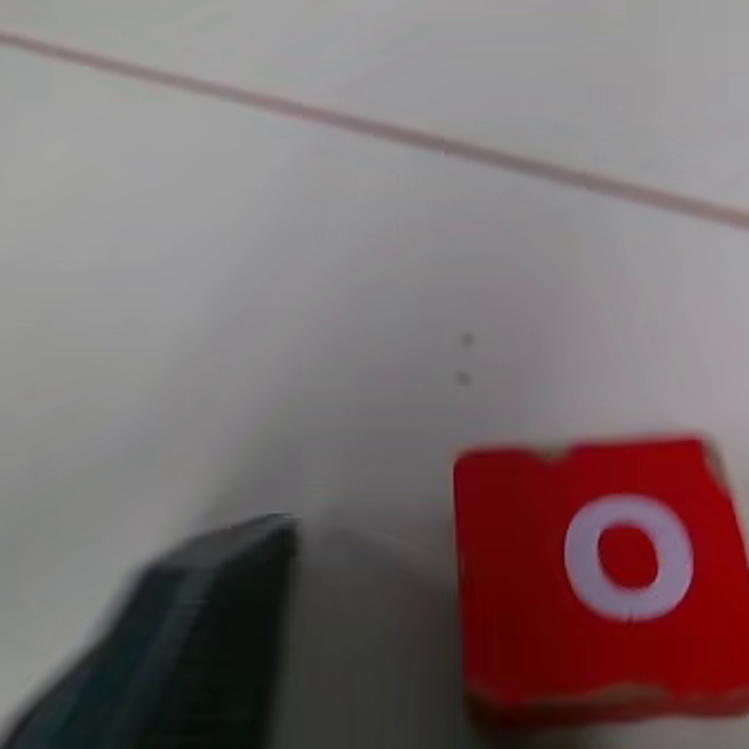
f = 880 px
**width of the red block?**
3.0 cm.

